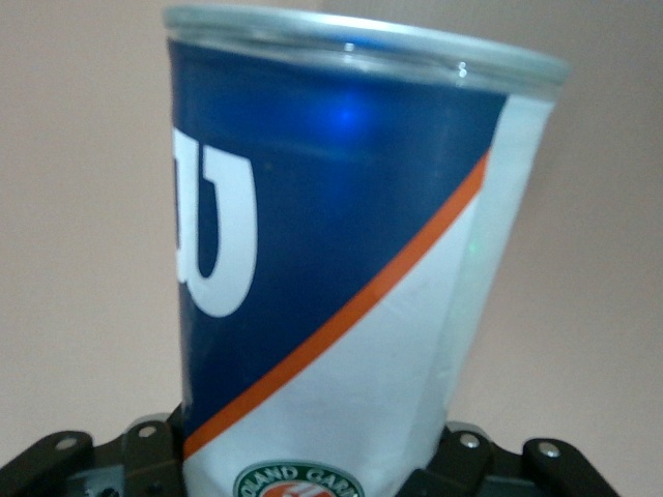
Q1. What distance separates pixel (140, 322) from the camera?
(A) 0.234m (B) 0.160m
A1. A

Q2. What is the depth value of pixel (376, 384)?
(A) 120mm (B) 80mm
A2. B

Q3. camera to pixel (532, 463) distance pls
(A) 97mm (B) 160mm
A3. A

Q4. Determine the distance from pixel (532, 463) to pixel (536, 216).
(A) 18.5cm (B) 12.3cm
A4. B

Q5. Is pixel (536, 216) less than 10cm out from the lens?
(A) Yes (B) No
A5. B

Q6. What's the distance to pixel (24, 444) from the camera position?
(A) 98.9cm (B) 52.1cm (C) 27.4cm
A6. C

